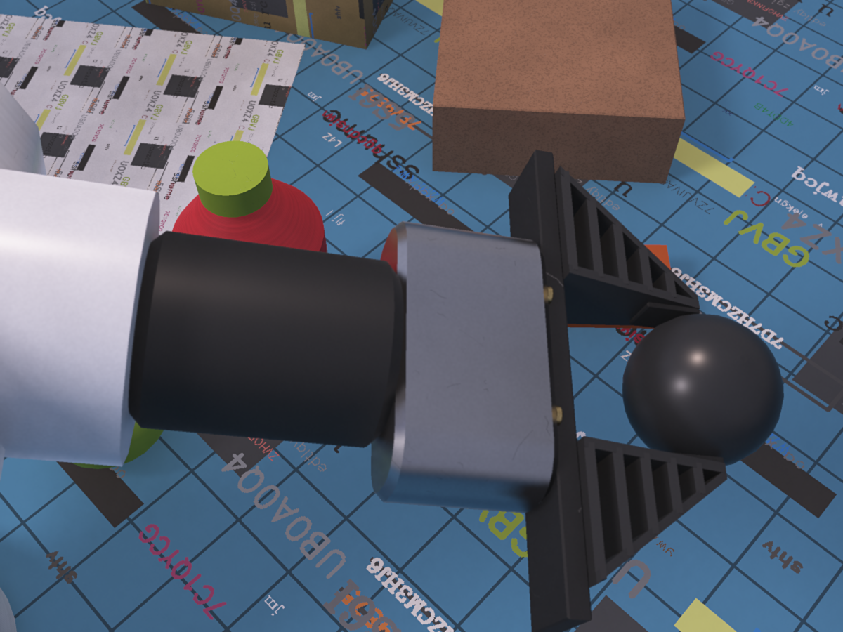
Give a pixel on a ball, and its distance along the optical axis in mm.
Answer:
(703, 388), 234 mm

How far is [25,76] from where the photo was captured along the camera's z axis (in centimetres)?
59.9

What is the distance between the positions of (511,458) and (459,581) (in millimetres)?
212

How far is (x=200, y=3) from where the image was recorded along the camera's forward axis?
0.625 metres

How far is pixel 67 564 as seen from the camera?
41.3 centimetres

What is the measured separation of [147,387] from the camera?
0.660ft

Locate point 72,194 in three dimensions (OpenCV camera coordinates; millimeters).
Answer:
(-77, -27, 201)

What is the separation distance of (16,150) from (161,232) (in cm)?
30.8

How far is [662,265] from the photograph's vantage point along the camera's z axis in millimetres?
261

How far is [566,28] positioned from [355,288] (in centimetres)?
38.1

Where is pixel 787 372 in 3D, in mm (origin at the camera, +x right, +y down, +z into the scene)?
(187, 29, 468)

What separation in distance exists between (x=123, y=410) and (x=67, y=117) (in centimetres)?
43.7

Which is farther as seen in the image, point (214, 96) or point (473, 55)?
point (214, 96)

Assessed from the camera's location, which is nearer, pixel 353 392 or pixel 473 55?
pixel 353 392

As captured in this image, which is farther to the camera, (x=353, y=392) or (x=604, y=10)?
(x=604, y=10)

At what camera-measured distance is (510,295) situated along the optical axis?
233mm

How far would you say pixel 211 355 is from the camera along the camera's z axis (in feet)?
0.660

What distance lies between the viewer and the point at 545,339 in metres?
0.230
